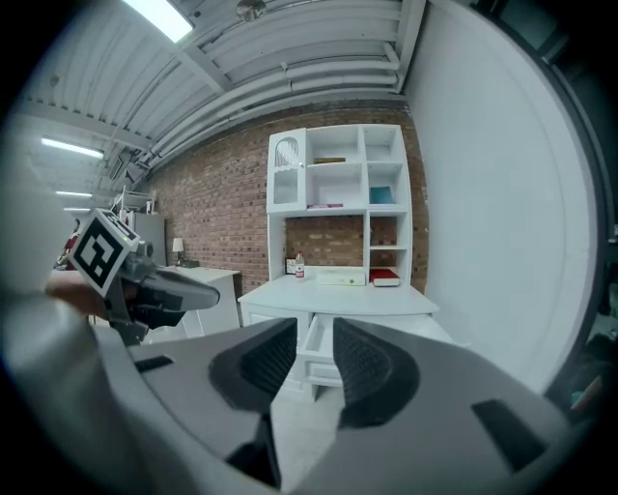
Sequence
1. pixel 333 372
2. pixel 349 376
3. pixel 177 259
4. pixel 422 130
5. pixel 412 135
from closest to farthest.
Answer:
pixel 349 376
pixel 333 372
pixel 422 130
pixel 412 135
pixel 177 259

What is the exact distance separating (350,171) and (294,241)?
764mm

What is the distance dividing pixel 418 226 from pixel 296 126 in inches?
60.69

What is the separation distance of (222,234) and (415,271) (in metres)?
2.014

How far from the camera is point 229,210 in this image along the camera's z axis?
4.859 ft

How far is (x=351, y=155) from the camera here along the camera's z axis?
110.9cm

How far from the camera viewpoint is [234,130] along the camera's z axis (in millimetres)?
1435

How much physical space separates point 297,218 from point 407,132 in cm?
136.6

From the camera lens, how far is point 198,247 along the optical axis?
5.326 feet

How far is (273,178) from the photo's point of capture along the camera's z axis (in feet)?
3.284

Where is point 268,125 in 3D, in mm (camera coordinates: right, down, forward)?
(-488, -1368, 1331)

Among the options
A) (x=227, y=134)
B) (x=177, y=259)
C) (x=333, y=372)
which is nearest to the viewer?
(x=333, y=372)

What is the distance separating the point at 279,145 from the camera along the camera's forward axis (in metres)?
0.981

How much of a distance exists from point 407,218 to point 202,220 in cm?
216.6

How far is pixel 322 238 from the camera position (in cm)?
128.1

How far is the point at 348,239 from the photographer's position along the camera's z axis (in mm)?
1234

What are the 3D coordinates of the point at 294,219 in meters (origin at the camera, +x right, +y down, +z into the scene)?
(-0.157, -0.243, 1.323)

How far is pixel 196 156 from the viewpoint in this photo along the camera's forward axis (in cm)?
159.3

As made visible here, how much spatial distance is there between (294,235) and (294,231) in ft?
0.117

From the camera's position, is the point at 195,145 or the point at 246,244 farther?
the point at 195,145

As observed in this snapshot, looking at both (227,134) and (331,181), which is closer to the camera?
(331,181)

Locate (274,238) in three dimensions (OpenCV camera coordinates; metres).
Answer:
(-0.294, -0.062, 1.123)

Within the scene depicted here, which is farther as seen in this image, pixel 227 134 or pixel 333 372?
pixel 227 134
